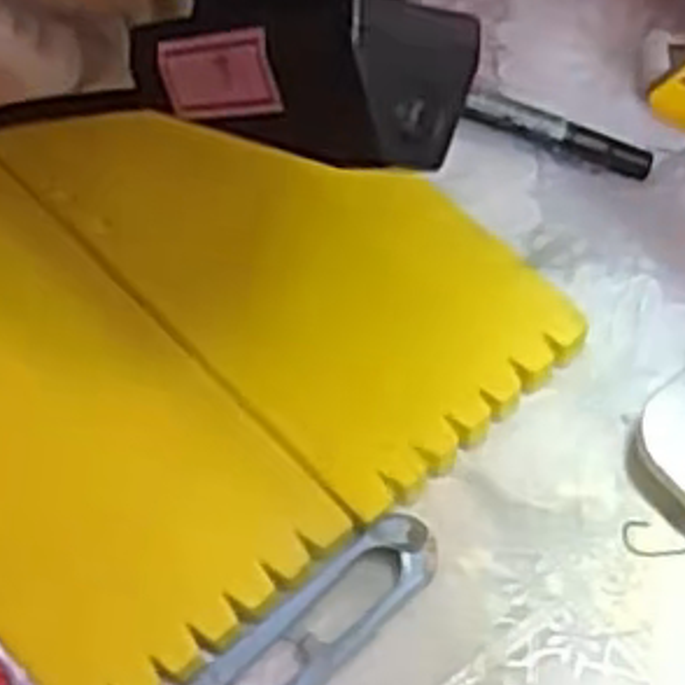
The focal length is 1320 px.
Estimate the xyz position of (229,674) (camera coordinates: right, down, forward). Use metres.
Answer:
(-0.027, 0.080, 0.313)

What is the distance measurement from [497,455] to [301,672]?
77 millimetres

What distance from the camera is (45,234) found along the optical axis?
1.203 feet

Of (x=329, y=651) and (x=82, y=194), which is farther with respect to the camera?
(x=82, y=194)

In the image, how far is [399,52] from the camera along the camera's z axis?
0.24 m

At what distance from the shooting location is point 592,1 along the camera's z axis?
1.386 feet

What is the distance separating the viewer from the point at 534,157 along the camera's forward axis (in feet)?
1.27

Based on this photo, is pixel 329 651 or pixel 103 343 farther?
pixel 103 343

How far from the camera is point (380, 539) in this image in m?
0.32

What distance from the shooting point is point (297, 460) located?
32.9cm

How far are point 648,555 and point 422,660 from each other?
0.07 metres

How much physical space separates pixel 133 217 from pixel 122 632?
0.12 metres

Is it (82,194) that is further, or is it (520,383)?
(82,194)

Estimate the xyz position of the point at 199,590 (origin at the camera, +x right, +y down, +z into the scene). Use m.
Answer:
(-0.034, 0.059, 0.312)

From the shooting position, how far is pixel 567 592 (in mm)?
320

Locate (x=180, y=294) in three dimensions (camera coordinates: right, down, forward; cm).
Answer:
(-4.2, -1.2, 35.8)

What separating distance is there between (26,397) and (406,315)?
0.324 ft

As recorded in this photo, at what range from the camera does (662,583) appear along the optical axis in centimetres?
32.2

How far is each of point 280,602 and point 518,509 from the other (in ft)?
0.21

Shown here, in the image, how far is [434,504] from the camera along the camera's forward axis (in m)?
0.34
